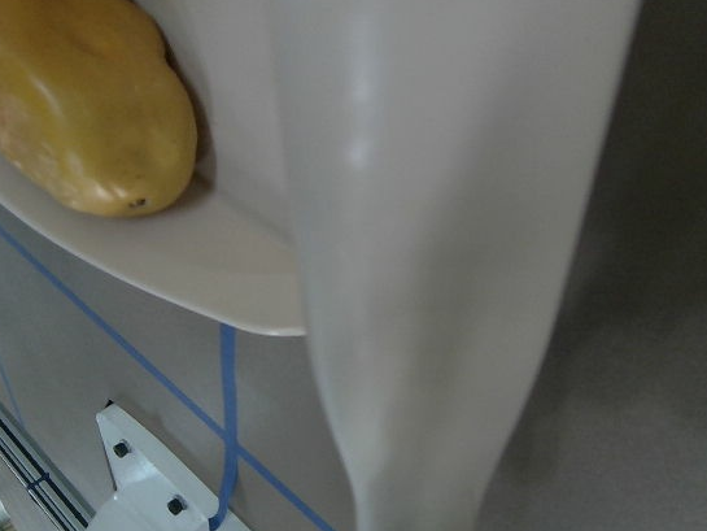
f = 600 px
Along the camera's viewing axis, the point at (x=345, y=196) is 0.138 m out.
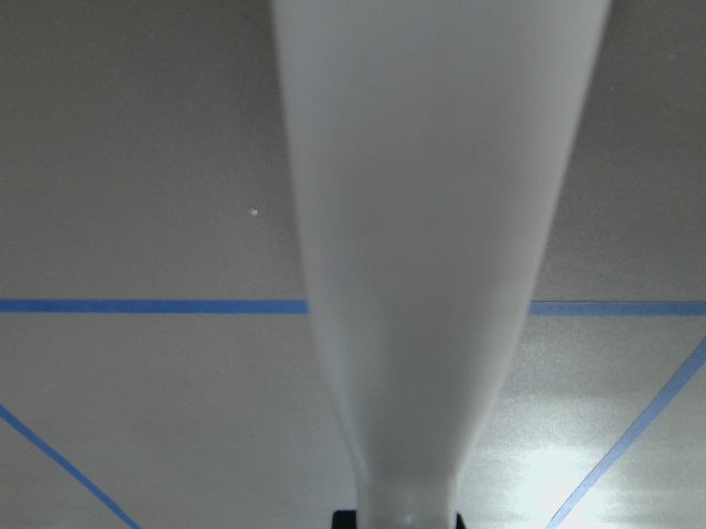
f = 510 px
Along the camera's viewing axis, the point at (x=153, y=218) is 0.196 m out.
